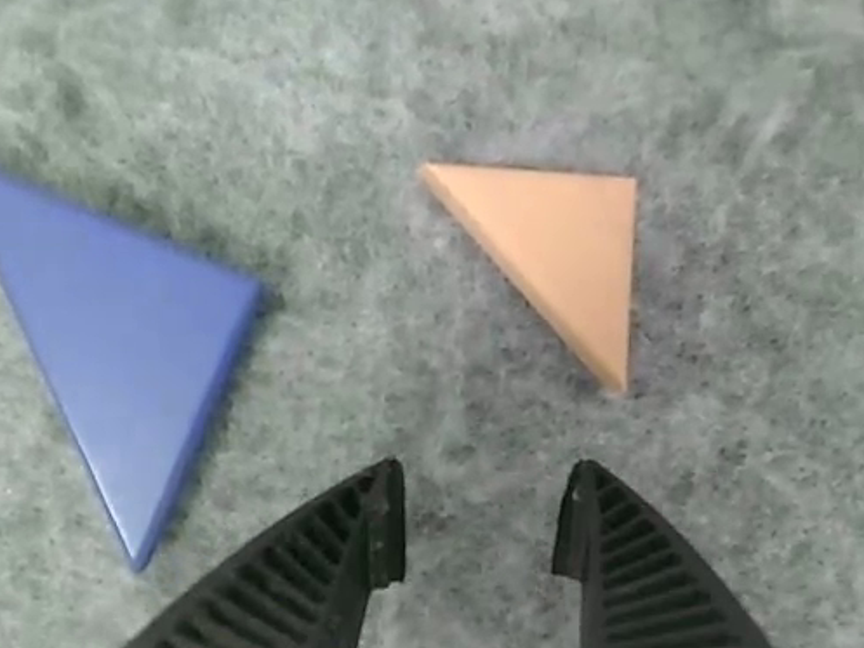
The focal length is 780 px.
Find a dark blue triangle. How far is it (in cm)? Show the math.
Position in the image: (119, 334)
Endpoints: (38, 364), (239, 271)
Apparent size = √((239 - 38)² + (364 - 271)²) = 221 px
True size ≈ 3.1 cm
Distance from the camera = focal length · true size / apparent size = 780 · 3.1 / 221 = 10.9 cm
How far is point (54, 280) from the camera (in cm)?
11.3
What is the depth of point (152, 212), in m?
0.124
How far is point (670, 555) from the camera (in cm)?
10.4
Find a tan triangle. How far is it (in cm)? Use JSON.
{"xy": [555, 257], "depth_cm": 12.2}
